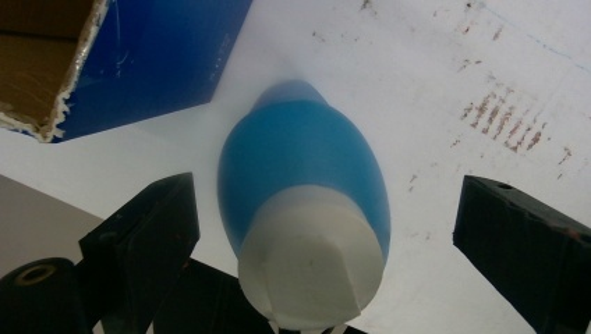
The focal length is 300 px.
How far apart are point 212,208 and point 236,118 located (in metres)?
0.08

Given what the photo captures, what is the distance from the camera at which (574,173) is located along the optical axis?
0.27 metres

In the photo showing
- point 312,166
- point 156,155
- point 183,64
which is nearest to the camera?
point 312,166

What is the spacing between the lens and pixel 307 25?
225mm

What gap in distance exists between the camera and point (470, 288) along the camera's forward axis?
302mm

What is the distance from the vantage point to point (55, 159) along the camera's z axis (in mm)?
252

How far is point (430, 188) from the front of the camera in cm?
26.7

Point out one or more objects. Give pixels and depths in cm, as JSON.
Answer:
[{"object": "white cap", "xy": [310, 274], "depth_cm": 5.8}, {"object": "bottle", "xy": [300, 160], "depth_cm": 8.1}]

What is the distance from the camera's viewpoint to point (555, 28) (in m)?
0.23

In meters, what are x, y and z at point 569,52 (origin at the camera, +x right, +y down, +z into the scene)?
(0.213, -0.090, 0.234)

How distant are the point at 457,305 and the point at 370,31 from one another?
281 mm

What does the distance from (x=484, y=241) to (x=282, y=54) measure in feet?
0.63

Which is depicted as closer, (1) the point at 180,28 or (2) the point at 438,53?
(1) the point at 180,28

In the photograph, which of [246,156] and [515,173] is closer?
[246,156]

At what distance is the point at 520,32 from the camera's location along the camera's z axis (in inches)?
9.01

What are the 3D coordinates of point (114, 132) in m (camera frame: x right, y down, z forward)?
(-0.148, -0.029, 0.247)

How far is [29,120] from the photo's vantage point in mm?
83

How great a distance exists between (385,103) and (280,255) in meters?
0.21
